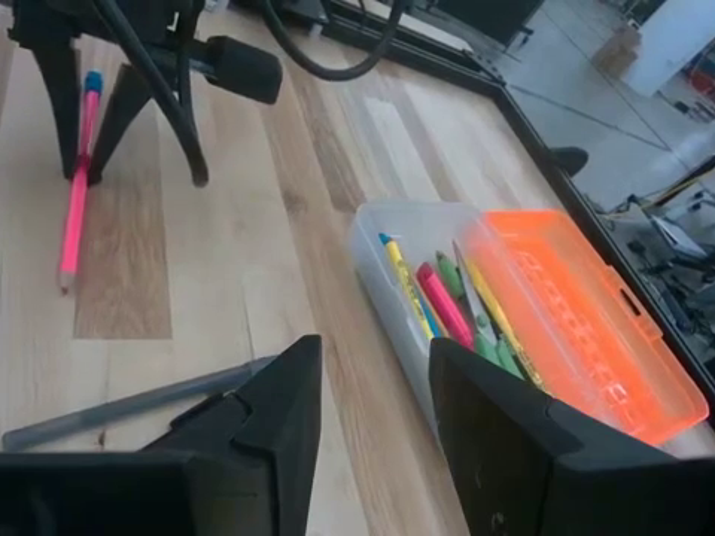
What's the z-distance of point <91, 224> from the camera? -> 26.2 cm
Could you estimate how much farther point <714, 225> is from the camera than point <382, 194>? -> 272.4 cm
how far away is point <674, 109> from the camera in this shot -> 423.5 cm
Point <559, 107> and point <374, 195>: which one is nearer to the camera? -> Point <374, 195>
